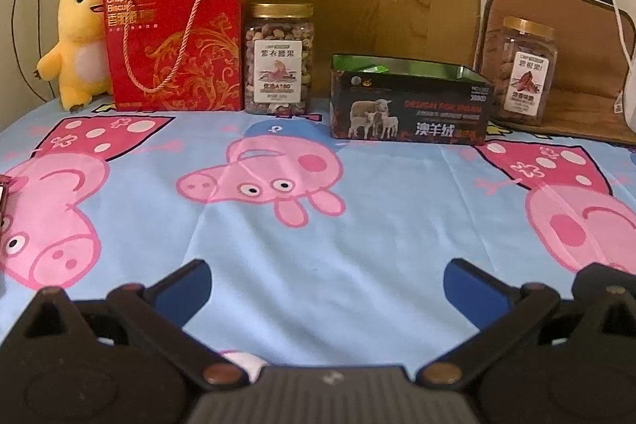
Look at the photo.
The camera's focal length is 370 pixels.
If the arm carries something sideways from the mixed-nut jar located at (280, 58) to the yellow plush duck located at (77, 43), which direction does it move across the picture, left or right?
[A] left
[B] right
A
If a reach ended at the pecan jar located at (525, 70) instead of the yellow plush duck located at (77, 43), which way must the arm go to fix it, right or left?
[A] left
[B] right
A
